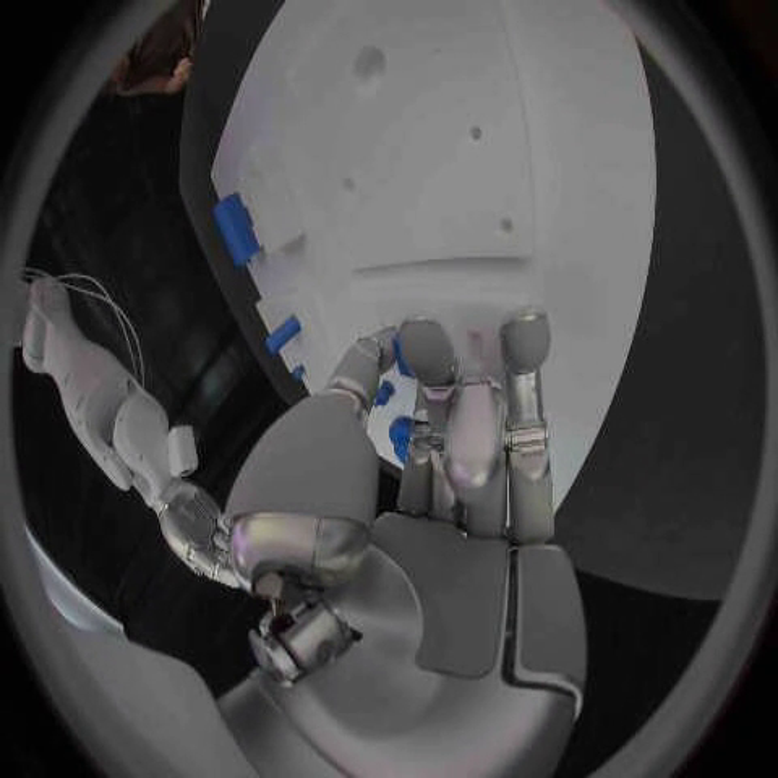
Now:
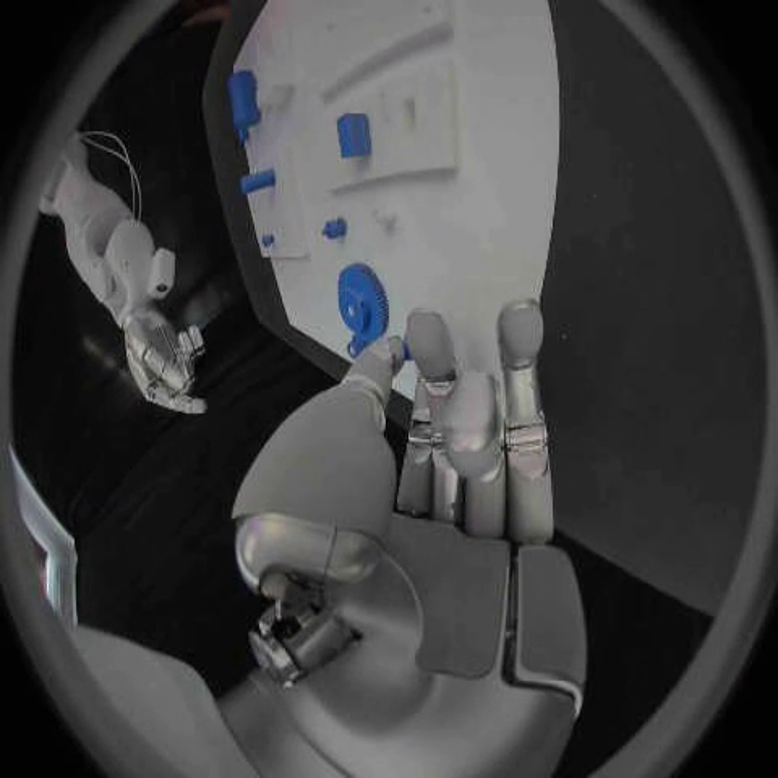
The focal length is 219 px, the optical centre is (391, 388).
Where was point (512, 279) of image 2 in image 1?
[559, 462]
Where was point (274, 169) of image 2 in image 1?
[296, 316]
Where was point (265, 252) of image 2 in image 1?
[292, 371]
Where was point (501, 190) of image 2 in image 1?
[560, 413]
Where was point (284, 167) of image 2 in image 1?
[308, 317]
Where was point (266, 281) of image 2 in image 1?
[291, 378]
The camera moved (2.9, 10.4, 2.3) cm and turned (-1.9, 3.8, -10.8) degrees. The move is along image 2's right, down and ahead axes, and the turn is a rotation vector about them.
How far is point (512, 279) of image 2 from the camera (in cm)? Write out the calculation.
Match in image 1: (559, 462)
Lens distortion: too large to triangulate
Depth by eye ≈ 10.4 cm
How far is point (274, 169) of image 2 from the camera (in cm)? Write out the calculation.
Match in image 1: (296, 316)
Lens distortion: too large to triangulate
Depth by eye ≈ 17.1 cm
